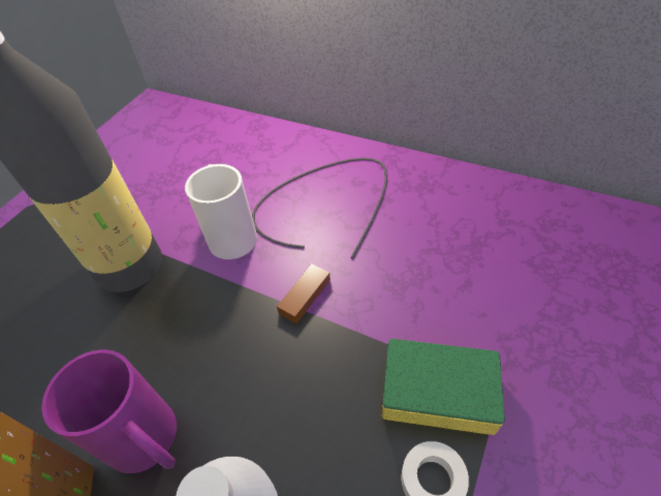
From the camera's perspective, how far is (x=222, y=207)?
525 mm

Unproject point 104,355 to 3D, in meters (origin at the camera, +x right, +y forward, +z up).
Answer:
(-0.196, 0.396, -0.094)

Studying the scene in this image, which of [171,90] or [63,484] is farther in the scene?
[171,90]

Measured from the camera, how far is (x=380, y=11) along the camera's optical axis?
0.591 m

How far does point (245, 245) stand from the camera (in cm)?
58.8

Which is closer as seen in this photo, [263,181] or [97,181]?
[97,181]

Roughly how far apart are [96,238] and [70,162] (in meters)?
0.097

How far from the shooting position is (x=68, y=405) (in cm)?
39.7

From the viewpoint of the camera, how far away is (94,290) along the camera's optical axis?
574 mm

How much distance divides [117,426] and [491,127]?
0.577 meters

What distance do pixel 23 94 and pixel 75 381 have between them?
249 millimetres

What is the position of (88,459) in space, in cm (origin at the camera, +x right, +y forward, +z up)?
(-23.6, 44.5, -20.6)

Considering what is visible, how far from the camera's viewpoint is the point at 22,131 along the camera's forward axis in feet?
1.281

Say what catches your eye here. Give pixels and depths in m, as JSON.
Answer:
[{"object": "sponge", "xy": [443, 386], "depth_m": 0.434}, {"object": "block", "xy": [304, 293], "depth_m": 0.534}, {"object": "mug", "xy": [224, 214], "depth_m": 0.534}]

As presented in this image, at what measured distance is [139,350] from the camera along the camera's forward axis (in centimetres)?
51.7

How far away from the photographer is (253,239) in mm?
600

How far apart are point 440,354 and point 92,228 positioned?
0.385 meters

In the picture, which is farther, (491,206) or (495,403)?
(491,206)
